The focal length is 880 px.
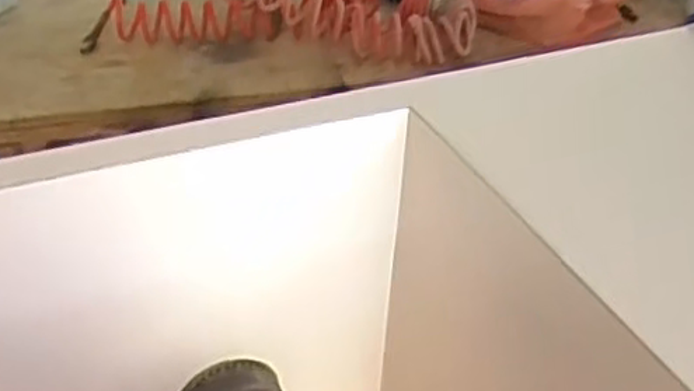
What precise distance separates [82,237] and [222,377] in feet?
0.373

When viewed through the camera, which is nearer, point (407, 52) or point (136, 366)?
point (136, 366)

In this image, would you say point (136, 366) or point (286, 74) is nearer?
point (136, 366)

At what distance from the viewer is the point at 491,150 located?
42.4cm

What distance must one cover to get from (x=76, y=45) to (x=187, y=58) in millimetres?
161

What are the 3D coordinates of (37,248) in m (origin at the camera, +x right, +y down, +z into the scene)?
(-0.176, 0.030, 0.487)

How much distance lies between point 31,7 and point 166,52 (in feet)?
0.811

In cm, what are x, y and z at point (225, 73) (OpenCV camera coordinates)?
(-16.2, -16.1, 116.9)

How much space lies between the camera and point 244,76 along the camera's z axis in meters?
1.162

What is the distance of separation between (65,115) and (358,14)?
402mm

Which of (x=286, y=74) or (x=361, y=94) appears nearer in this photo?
(x=361, y=94)

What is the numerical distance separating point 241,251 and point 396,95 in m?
0.142

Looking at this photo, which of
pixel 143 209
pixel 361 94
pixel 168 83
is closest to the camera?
pixel 361 94

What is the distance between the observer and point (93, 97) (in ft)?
3.606

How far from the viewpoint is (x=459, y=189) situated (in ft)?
1.344

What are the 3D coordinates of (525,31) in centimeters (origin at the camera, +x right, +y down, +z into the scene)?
(24.6, -22.7, 127.5)

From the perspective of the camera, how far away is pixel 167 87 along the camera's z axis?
111.9 cm

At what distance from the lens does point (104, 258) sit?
50.1cm

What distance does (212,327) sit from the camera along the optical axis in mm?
532

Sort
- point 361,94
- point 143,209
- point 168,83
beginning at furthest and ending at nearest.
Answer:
point 168,83
point 143,209
point 361,94

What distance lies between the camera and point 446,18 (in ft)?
3.914

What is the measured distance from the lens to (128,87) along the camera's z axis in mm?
1116

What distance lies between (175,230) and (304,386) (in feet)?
0.456
